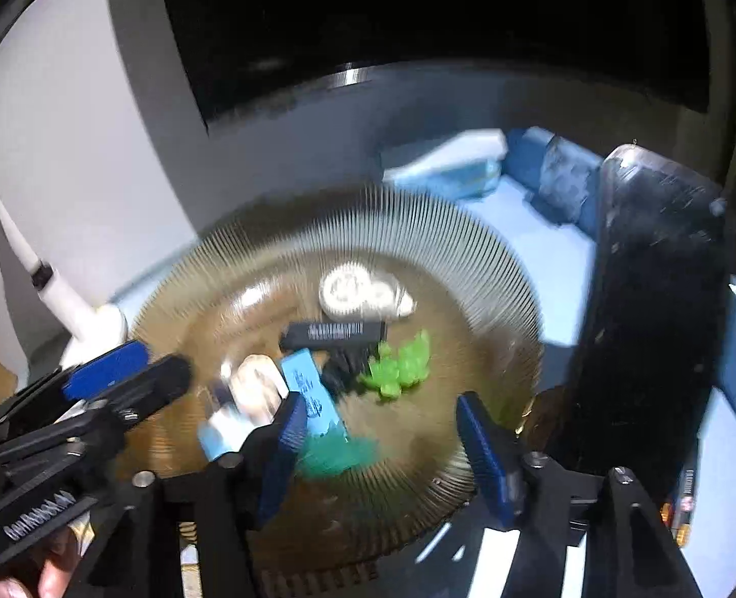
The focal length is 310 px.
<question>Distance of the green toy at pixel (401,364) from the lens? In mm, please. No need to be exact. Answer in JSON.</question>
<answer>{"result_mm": 196}</answer>
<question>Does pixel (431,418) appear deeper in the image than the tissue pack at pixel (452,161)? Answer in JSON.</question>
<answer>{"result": false}</answer>
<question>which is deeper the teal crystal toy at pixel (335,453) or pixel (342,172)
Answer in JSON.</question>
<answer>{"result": "pixel (342,172)"}</answer>
